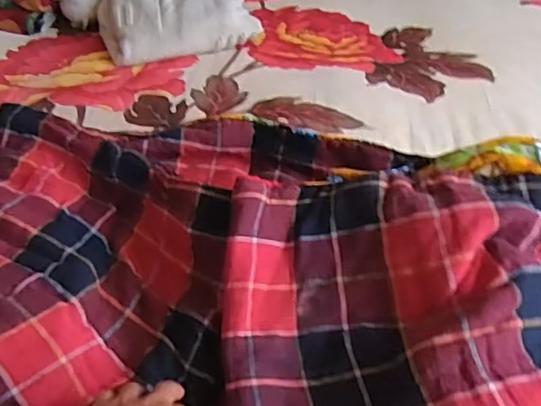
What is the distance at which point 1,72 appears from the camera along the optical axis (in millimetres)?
1063

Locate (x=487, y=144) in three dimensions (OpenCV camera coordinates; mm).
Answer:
(228, -64, 650)

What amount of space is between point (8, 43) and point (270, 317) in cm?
89.1

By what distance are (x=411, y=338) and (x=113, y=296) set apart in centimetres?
30.7

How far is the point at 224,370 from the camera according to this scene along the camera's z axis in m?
0.553

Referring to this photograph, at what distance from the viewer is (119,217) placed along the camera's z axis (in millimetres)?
704

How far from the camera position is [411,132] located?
951 mm

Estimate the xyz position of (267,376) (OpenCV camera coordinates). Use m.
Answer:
(-0.004, 0.156, 0.552)

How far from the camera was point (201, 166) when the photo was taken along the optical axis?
2.680 feet

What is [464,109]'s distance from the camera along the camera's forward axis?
101.0 centimetres

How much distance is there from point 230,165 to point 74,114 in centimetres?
32.2

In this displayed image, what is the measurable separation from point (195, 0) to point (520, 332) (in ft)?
2.795

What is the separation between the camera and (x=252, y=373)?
0.550m

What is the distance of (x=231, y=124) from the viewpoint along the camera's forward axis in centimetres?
81.3

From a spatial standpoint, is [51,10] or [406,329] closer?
[406,329]

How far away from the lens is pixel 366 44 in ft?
3.851

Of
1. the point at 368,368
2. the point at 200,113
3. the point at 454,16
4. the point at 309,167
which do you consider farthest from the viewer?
the point at 454,16

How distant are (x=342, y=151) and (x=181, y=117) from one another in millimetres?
301

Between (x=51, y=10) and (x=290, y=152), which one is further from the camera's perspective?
(x=51, y=10)

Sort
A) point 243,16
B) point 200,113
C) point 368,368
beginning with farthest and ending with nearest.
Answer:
point 243,16
point 200,113
point 368,368

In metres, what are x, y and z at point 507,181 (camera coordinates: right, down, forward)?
(0.243, -0.024, 0.641)

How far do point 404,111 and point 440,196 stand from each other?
0.416 m

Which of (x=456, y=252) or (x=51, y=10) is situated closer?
(x=456, y=252)
